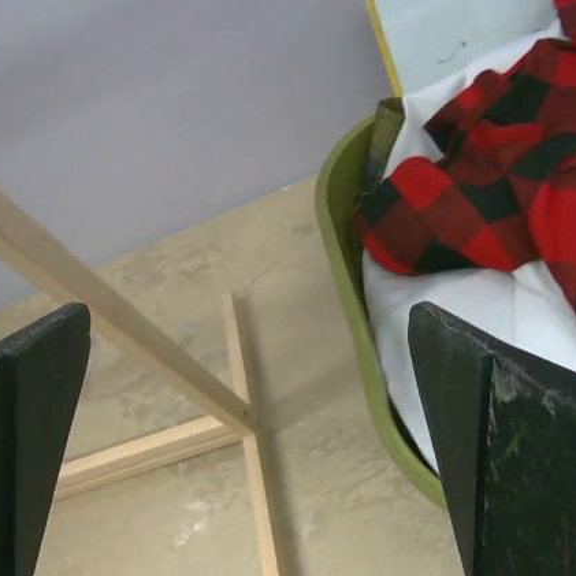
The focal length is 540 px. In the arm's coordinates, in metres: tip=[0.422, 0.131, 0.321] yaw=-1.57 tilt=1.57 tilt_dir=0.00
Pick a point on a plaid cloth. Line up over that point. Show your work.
Plaid cloth: pixel (558, 171)
Going straight down, the gripper lands at: (432, 534)
Error right in the image ≈ 0.118 m
Error up in the image ≈ 0.121 m
Image right, in the arm's axes = (cos(yaw), sin(yaw)) = (cos(-1.57), sin(-1.57)) = (0.001, -1.000)
Image up, in the arm's axes = (-sin(yaw), cos(yaw)) = (1.000, 0.001)
Move = error right × image right + error up × image up = 0.118 × (0.001, -1.000) + 0.121 × (1.000, 0.001) = (0.121, -0.118) m
Goal = tip + move = (0.422, 0.131) + (0.121, -0.118) = (0.543, 0.013) m
Length of the move = √(0.121² + (-0.118)²) = 0.169 m
Lined up already (within 0.02 m)? 0.169 ≥ 0.02, so no
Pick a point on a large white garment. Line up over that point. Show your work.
Large white garment: pixel (521, 305)
Going straight down, the gripper lands at: (432, 534)
Error right in the image ≈ 0.084 m
Error up in the image ≈ 0.071 m
Image right, in the arm's axes = (cos(yaw), sin(yaw)) = (cos(-1.57), sin(-1.57)) = (0.001, -1.000)
Image up, in the arm's axes = (-sin(yaw), cos(yaw)) = (1.000, 0.001)
Move = error right × image right + error up × image up = 0.084 × (0.001, -1.000) + 0.071 × (1.000, 0.001) = (0.071, -0.084) m
Goal = tip + move = (0.422, 0.131) + (0.071, -0.084) = (0.493, 0.047) m
Length of the move = √(0.071² + (-0.084)²) = 0.110 m
Lined up already (within 0.02 m)? 0.110 ≥ 0.02, so no
